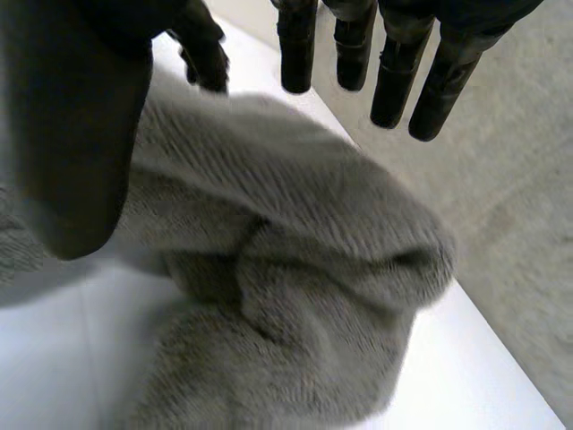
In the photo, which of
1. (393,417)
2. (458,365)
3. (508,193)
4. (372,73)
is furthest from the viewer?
(372,73)

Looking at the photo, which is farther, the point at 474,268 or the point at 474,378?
the point at 474,268

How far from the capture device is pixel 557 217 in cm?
48.2

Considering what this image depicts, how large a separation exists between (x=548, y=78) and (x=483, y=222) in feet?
0.73

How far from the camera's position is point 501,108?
53.8 centimetres

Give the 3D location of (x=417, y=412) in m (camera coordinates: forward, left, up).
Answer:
(0.300, -0.115, -0.172)

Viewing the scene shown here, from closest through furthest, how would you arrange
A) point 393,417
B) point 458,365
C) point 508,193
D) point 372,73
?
1. point 393,417
2. point 458,365
3. point 508,193
4. point 372,73

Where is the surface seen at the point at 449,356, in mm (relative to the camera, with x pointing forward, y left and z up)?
(393, -187, -163)

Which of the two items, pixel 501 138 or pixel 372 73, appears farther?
pixel 372 73

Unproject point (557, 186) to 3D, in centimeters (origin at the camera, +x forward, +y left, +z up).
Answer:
(48.5, -38.0, 3.5)

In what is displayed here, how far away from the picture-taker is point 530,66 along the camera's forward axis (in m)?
0.52

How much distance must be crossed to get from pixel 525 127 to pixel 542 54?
0.351 ft

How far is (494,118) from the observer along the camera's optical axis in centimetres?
54.4

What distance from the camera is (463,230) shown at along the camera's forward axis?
563mm

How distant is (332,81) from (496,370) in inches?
23.73

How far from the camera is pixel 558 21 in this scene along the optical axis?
0.50m

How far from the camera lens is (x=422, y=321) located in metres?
0.41

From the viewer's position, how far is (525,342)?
495 mm

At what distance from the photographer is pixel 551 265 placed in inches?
19.00

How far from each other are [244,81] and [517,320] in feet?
1.80

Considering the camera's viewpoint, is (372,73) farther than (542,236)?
Yes

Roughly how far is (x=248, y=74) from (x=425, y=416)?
0.54 m

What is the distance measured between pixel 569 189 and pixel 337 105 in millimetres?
435
